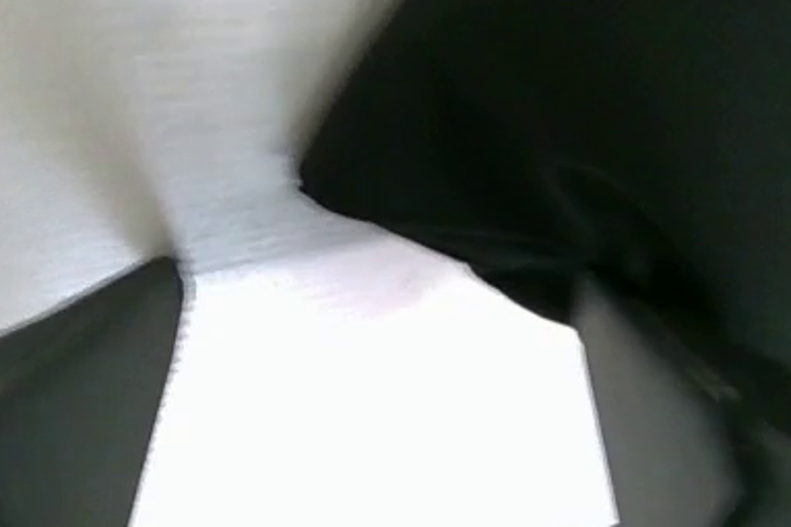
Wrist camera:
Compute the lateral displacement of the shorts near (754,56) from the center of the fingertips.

6.0 centimetres right

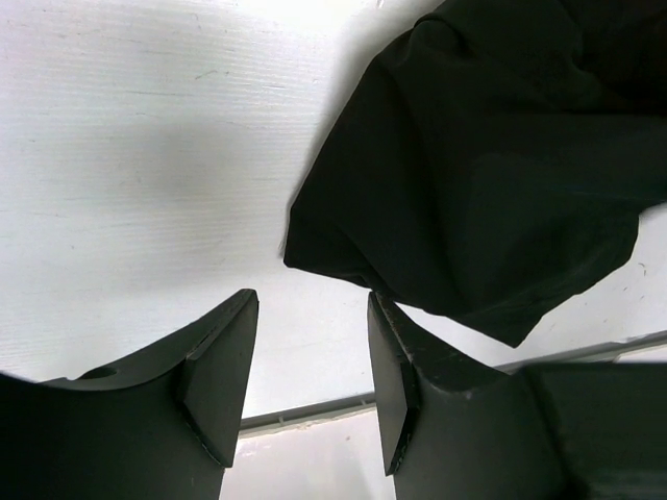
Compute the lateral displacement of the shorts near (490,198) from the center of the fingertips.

9.2 centimetres right

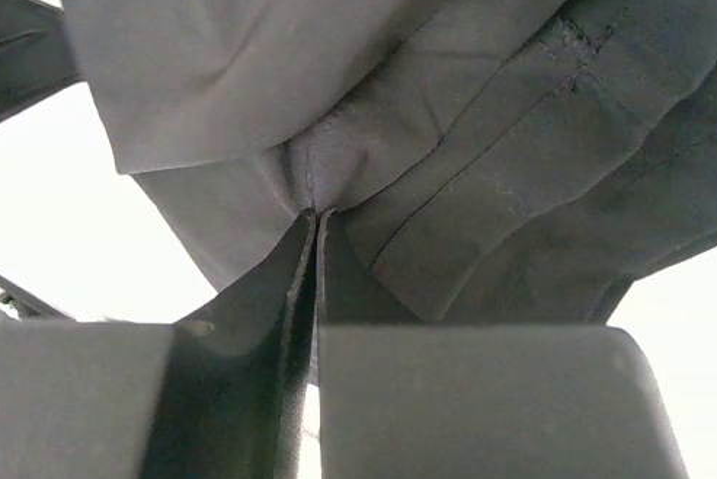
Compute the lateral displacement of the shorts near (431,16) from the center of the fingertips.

2.7 centimetres right

